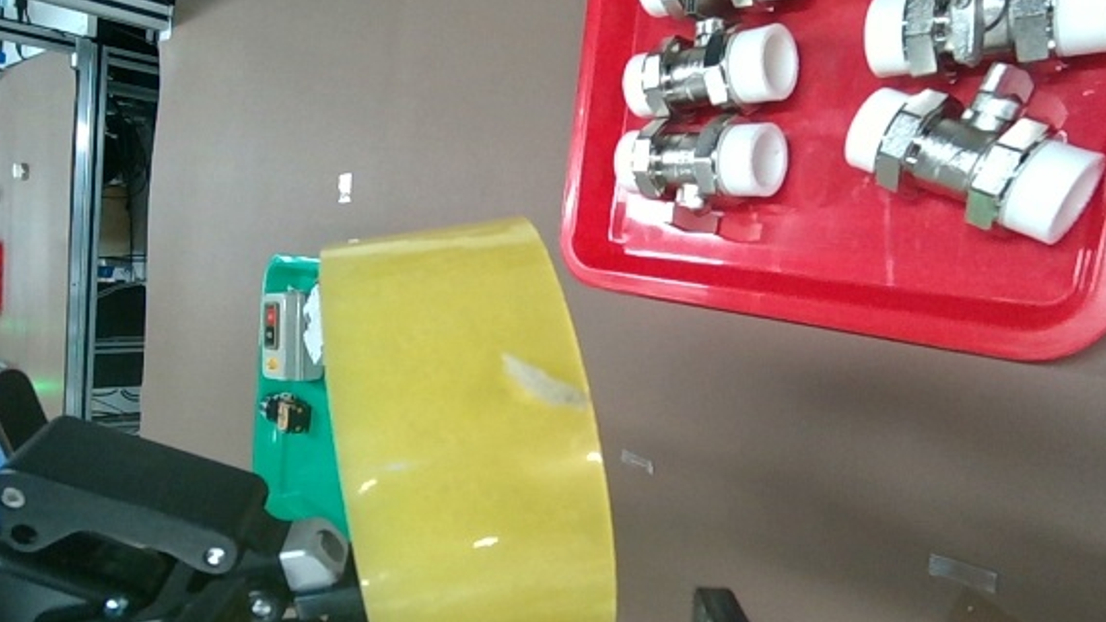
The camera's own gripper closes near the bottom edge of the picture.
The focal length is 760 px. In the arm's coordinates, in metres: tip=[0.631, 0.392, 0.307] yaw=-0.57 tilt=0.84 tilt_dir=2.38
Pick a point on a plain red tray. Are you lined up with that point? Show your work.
Plain red tray: at (838, 253)
Going straight down, the gripper lands at: (963, 454)
Gap right in the picture ≈ -0.059 m
Gap up in the picture ≈ 0.106 m
Picture right, in the arm's axes = (cos(yaw), sin(yaw)) = (cos(-0.57), sin(-0.57)) = (0.842, -0.540)
Picture up, in the arm's axes = (-sin(yaw), cos(yaw)) = (0.540, 0.842)
Move = gap right · picture right + gap up · picture up = -0.059 · (0.842, -0.540) + 0.106 · (0.540, 0.842) = (0.008, 0.121) m
New position = tip + move = (0.631, 0.392) + (0.008, 0.121) = (0.639, 0.513) m
Length of the move = √(0.008² + 0.121²) = 0.121 m
Lined up (within 0.02 m)? 0.121 ≥ 0.02, so no
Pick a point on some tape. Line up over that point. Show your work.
Tape: at (461, 413)
Going straight down, the gripper lands at: (963, 454)
Gap right in the picture ≈ 0.024 m (measured in the arm's xy plane; from this camera angle, the point appears left of the landing spot)
Gap up in the picture ≈ 0.045 m
Picture right, in the arm's axes = (cos(yaw), sin(yaw)) = (cos(-0.57), sin(-0.57)) = (0.842, -0.540)
Picture up, in the arm's axes = (-sin(yaw), cos(yaw)) = (0.540, 0.842)
Move = gap right · picture right + gap up · picture up = 0.024 · (0.842, -0.540) + 0.045 · (0.540, 0.842) = (0.045, 0.025) m
New position = tip + move = (0.631, 0.392) + (0.045, 0.025) = (0.676, 0.417) m
Length of the move = √(0.045² + 0.025²) = 0.051 m
Lined up to begin with (within 0.02 m)? 0.051 ≥ 0.02, so no
